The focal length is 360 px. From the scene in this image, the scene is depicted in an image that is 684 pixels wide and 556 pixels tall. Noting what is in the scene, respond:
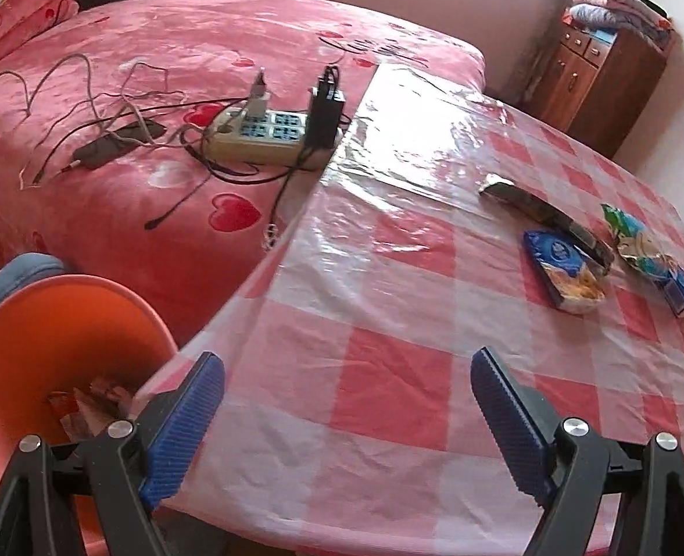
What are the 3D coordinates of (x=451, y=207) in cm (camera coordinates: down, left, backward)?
(-5.4, -8.6, -26.7)

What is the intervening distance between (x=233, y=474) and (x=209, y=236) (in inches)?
9.20

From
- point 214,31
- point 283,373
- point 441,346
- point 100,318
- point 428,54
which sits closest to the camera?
point 283,373

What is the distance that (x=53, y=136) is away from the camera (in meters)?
0.37

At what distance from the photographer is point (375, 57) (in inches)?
29.94

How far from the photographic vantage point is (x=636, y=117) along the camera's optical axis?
1.13 m

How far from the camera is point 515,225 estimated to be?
0.27m

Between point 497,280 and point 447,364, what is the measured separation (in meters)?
0.08

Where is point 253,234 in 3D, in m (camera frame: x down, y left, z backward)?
(-0.040, 0.082, -0.322)

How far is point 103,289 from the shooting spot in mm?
234

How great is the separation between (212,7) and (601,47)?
1.70 m

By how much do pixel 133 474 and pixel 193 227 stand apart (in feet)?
0.94

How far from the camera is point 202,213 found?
326mm

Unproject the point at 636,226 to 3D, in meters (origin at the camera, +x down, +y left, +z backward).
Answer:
(-0.050, -0.313, -0.280)

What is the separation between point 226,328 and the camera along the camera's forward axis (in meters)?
0.20

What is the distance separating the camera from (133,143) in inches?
15.64

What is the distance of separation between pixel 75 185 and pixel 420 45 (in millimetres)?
1119

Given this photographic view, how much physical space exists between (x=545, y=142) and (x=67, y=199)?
2.105 ft

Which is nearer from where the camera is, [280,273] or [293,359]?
[293,359]

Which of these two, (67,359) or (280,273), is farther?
(67,359)

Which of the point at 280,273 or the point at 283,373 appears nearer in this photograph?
the point at 283,373

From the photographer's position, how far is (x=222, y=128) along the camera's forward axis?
1.320 ft

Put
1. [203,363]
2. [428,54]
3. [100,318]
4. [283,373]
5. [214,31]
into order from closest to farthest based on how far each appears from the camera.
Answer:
1. [203,363]
2. [283,373]
3. [100,318]
4. [214,31]
5. [428,54]
